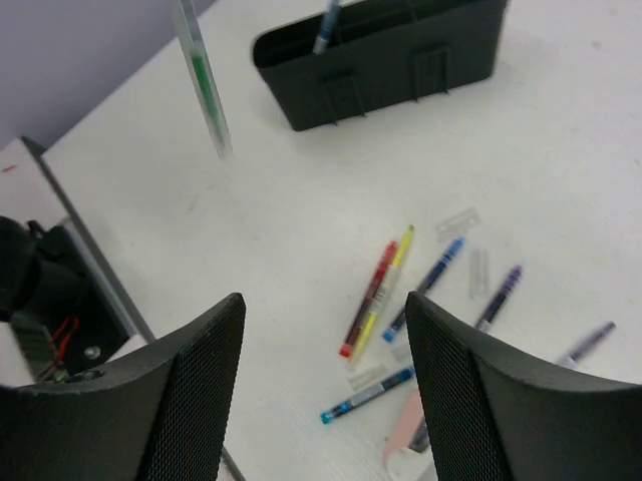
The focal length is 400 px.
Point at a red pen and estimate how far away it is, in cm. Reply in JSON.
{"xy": [367, 302], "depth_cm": 36.0}
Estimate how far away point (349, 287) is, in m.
0.376
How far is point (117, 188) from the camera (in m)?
0.498
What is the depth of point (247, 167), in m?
0.458
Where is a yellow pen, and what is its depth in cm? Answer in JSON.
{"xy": [391, 279], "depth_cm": 36.5}
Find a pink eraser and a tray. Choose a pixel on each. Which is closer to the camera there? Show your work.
Pink eraser: at (404, 426), depth ≈ 30.1 cm
Tray: at (401, 60), depth ≈ 37.7 cm
Comparison: 30.1 < 37.7
Closer to the camera: pink eraser
